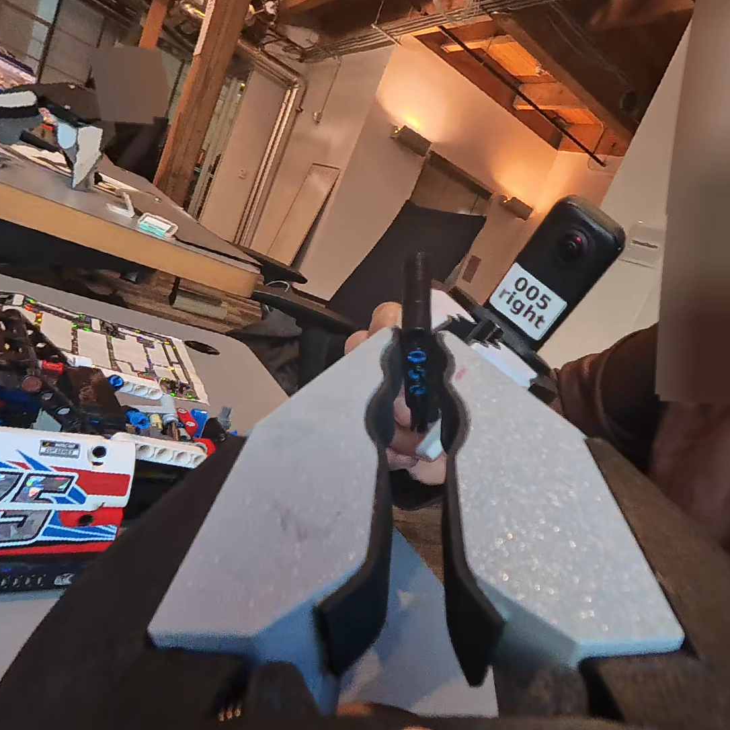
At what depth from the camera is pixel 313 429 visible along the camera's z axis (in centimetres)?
9.7

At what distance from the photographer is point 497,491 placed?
0.269 ft

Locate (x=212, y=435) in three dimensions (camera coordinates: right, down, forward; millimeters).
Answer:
(-79, 39, 301)

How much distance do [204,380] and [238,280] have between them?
19.5 cm

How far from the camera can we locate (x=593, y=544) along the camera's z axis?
72 mm

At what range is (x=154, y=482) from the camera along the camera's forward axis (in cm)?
25.8

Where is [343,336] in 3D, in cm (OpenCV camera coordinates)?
(-3.2, -5.0, 104.1)

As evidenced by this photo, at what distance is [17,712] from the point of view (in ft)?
0.20

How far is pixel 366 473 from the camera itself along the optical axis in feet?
0.28

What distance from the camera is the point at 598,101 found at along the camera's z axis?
4.76m

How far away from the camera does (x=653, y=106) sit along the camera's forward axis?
2976mm

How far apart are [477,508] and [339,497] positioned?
0.83 inches

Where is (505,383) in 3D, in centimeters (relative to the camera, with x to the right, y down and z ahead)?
(2.9, 0.4, 10.7)

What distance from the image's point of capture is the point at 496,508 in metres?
0.08
